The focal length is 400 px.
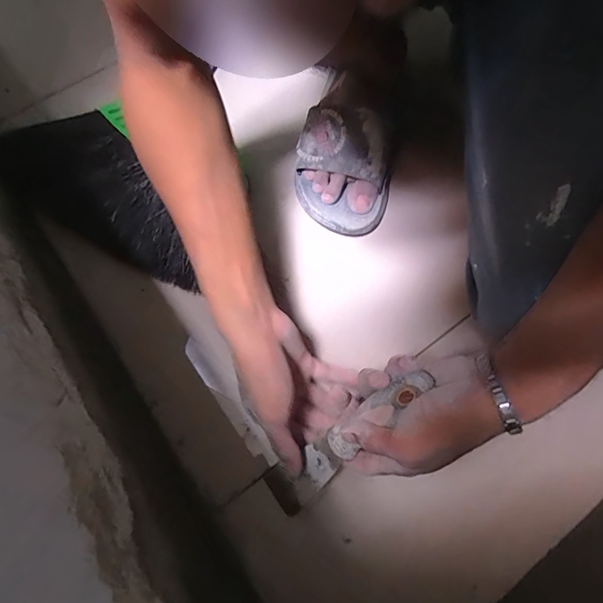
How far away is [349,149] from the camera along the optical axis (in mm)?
469

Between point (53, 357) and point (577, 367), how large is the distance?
369 mm

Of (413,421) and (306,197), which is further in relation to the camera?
(306,197)

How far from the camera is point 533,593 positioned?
1.115 feet

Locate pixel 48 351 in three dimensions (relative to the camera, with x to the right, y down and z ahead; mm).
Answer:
(-193, 38, 307)

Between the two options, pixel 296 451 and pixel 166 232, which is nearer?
pixel 296 451

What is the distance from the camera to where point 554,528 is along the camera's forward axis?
0.38m

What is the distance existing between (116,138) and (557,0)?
494 mm

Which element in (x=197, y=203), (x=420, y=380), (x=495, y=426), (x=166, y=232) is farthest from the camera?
(x=166, y=232)

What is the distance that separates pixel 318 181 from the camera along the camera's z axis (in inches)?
19.04

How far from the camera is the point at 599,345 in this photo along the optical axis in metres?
0.25

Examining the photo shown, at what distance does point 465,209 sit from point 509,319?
191 millimetres

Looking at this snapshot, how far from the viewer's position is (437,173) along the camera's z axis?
48.3cm

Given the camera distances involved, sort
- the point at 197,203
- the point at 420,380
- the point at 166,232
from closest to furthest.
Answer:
the point at 420,380 → the point at 197,203 → the point at 166,232

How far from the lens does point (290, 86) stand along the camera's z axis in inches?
27.74

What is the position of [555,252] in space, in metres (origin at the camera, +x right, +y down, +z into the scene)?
(0.203, -0.039, 0.321)

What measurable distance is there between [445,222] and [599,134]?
18.6 centimetres

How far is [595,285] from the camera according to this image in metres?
0.27

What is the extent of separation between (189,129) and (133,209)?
17.5 cm

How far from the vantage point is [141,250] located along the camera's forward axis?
1.455ft

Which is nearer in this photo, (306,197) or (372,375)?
(372,375)

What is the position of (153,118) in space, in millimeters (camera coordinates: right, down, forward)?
(-119, -148, 324)

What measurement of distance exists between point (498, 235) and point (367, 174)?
181 mm
